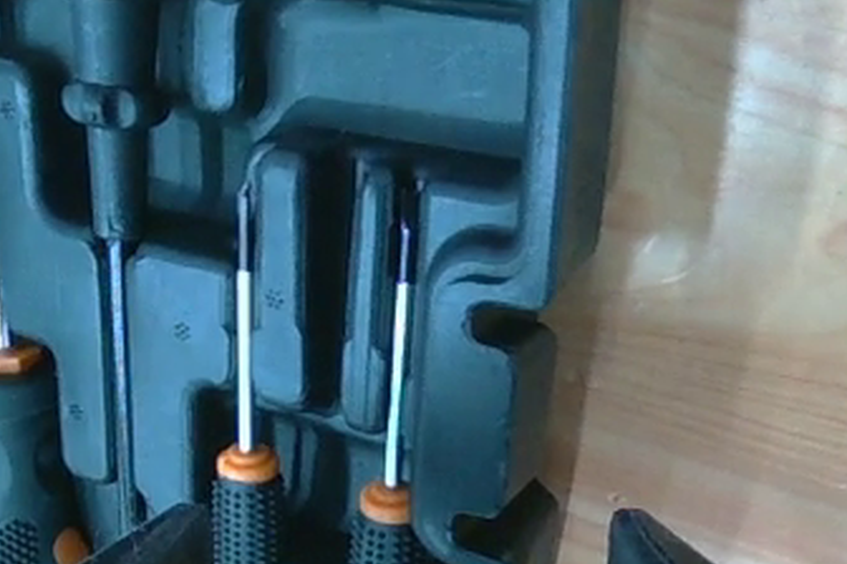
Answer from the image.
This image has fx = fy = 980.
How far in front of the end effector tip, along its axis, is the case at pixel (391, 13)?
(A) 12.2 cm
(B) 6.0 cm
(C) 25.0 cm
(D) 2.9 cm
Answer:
B
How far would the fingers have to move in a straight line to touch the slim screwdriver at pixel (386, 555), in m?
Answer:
0.014 m
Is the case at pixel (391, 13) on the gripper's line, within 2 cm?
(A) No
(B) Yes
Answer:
A
